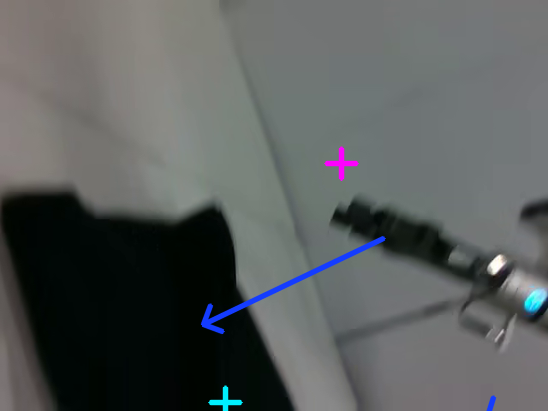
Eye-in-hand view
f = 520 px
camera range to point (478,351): 30.3 in
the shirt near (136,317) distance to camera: 14.4 in
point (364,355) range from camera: 32.9 in
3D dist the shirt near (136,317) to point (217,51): 24.1 in
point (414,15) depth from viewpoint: 35.5 in
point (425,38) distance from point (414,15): 1.9 in
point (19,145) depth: 13.5 in
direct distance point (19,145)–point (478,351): 26.8 in
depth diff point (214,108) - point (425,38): -5.6 in
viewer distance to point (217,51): 34.6 in
